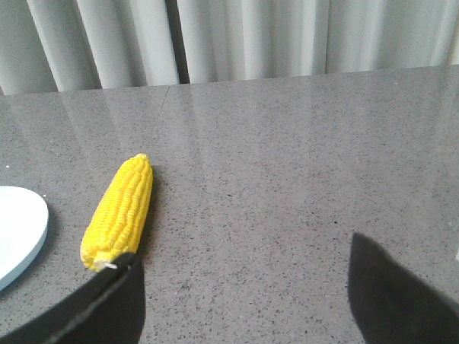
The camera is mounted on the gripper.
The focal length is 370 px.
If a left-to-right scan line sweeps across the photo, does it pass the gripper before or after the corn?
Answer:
After
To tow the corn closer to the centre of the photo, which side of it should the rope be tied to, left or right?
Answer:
Right
